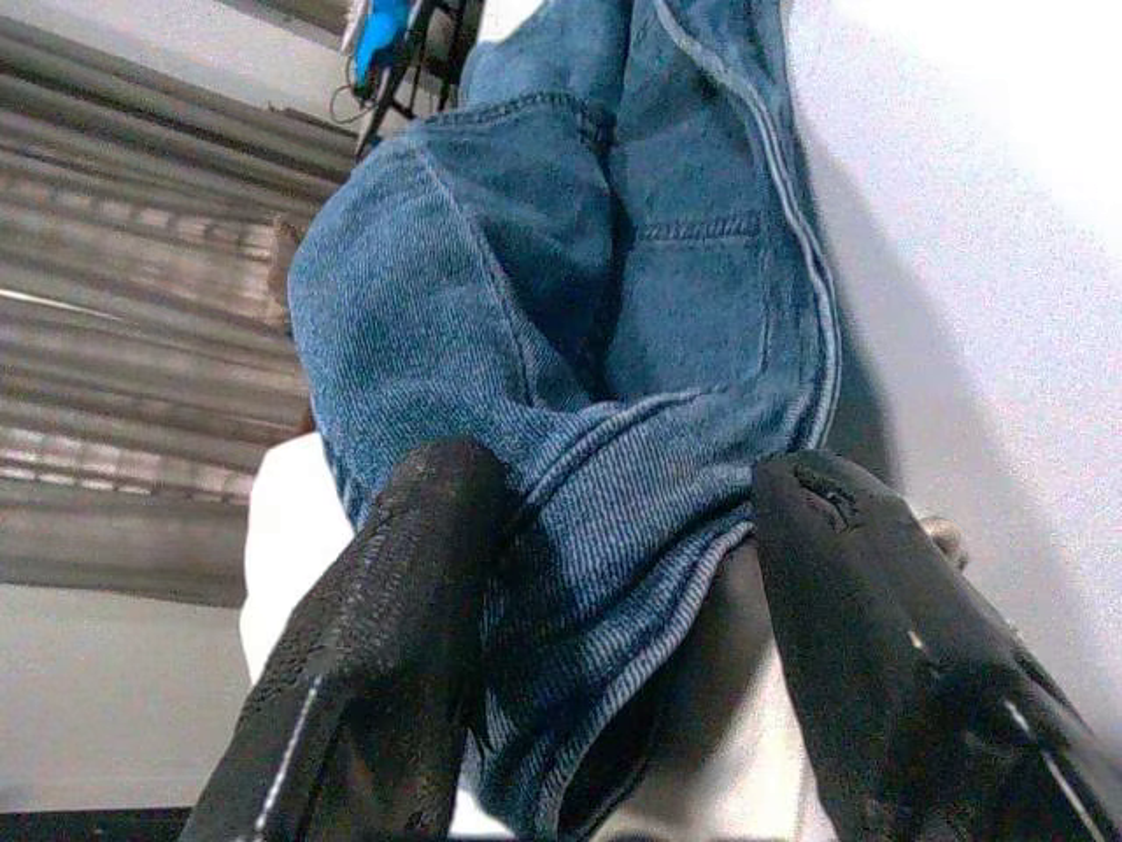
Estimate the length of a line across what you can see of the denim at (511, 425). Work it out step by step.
Actual size ≈ 10.1 cm
Opposite edges: (329, 460), (837, 363)
Size in pixels = sqrt((837 - 329)^2 + (460 - 363)^2) = 517 px
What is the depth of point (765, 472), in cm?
9.5
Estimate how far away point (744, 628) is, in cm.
9.7
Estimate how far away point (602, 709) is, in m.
0.09
